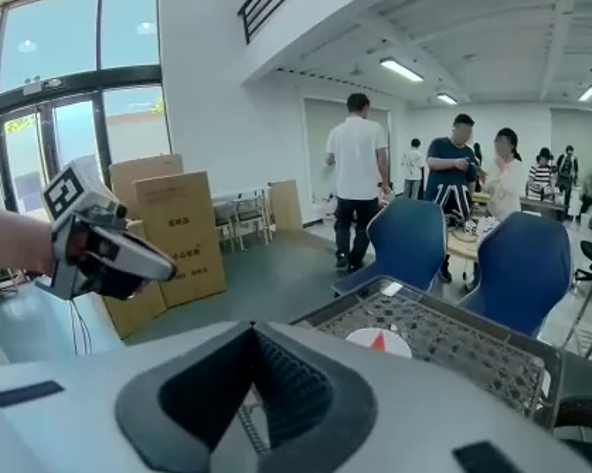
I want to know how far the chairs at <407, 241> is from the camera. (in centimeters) Measured from the camera, the chairs at <407, 241> is 107.1 cm away.
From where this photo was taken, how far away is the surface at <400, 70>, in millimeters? From the viewpoint of this photo, the surface at <400, 70> is 2362 mm away.
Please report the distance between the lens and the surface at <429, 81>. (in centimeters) The estimated depth of the surface at <429, 81> from the camera is 347.2 cm.
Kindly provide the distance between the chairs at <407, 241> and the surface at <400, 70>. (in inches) A string stretched from the chairs at <407, 241> to the surface at <400, 70> would measure 107.7 in.
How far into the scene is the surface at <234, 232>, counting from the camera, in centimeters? The camera sees the surface at <234, 232> at a depth of 286.8 cm.
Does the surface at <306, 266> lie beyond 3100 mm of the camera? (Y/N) N.
